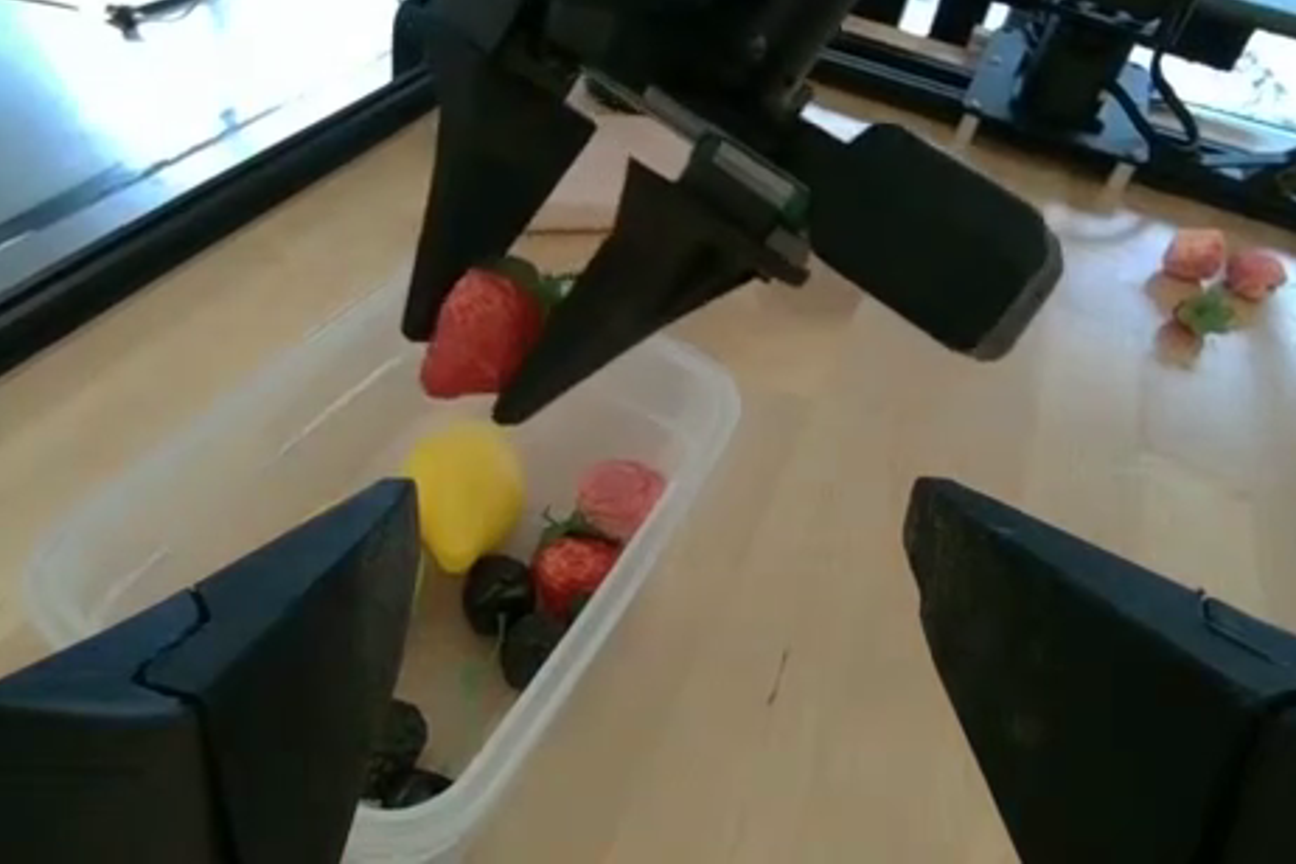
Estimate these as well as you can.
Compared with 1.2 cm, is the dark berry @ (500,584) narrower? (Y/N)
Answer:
N
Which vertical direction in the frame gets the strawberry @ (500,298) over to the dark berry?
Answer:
Down
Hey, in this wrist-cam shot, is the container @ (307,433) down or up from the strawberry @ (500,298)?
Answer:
Down
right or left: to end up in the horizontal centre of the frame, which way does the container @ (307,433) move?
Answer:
Right
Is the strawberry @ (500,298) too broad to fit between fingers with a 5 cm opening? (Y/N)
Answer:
N
